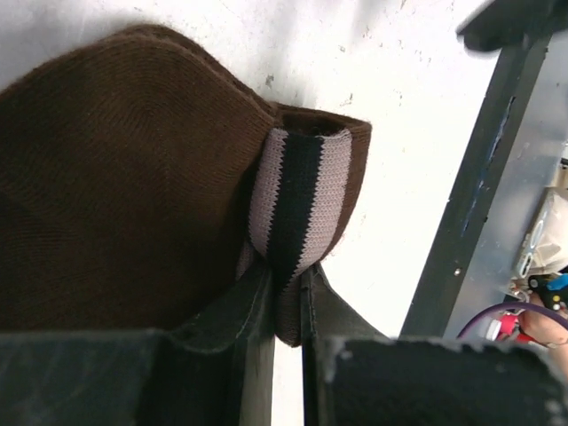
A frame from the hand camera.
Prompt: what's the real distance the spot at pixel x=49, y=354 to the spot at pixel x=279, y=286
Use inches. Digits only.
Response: 3.6

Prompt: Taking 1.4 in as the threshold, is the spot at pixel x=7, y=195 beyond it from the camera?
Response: Yes

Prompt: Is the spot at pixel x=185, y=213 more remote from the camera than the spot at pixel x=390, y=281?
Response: No

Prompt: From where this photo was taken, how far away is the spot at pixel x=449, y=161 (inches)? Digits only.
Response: 11.0

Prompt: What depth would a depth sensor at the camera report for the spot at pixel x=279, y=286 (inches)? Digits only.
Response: 4.8

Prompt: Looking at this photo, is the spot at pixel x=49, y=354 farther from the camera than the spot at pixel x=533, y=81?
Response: No

